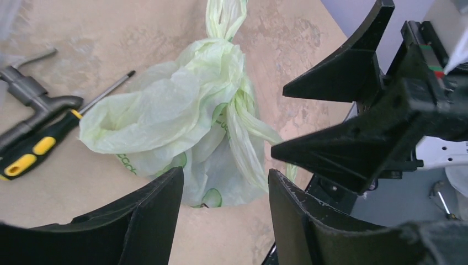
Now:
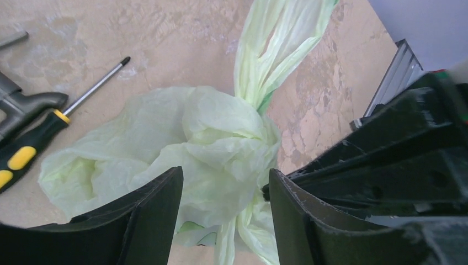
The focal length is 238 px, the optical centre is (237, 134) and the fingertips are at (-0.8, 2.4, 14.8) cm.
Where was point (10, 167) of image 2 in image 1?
[34, 152]
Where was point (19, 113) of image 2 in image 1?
[45, 110]
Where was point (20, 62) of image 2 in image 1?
[48, 72]
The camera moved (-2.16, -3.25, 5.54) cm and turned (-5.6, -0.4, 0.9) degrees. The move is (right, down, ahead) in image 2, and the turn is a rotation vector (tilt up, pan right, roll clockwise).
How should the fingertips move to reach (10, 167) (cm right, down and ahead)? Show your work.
Same point in image 1: (34, 152)
Lens distortion: small
With the camera's turn undone = (34, 152) rotated by (5.6, 0.4, -0.9) degrees = (38, 132)
Parallax in y = 132 - 167 = -35 px
Pixels from centre = 132 - 134 = -2 px
Depth = (focal length * move down - pixels from centre * move ahead) / parallax = (238 * (-3.25) - (-2) * 5.54) / (-35) = (-773.5 - (-11.08)) / (-35) = -762.42 / (-35) = 21.8 cm
Right of the camera ~ -21.1 cm
Down from the camera ~ 3.0 cm
From the fingertips = (right, down, depth) - fingertips = (-21.1, 3.0, 21.8) - (-0.8, 2.4, 14.8) = (-20.3, 0.6, 7.0) cm
Would the fingertips close on that exact spot? no
